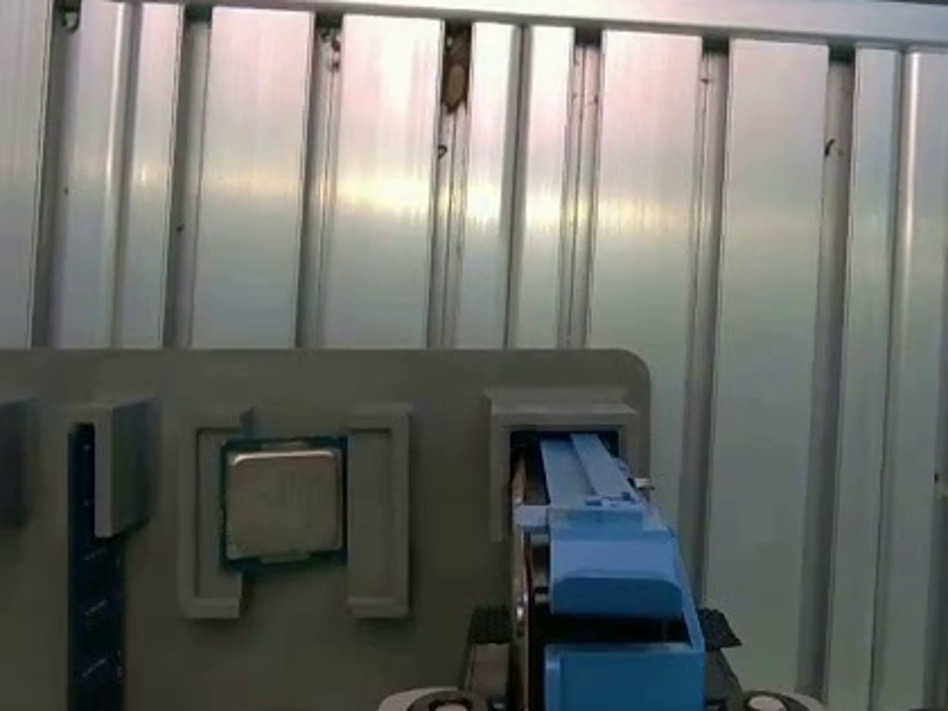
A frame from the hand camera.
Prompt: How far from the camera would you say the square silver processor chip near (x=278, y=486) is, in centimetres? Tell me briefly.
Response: The square silver processor chip near (x=278, y=486) has a depth from the camera of 25.3 centimetres.

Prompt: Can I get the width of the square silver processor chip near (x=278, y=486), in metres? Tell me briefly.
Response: Edge to edge, the square silver processor chip near (x=278, y=486) spans 0.032 metres.

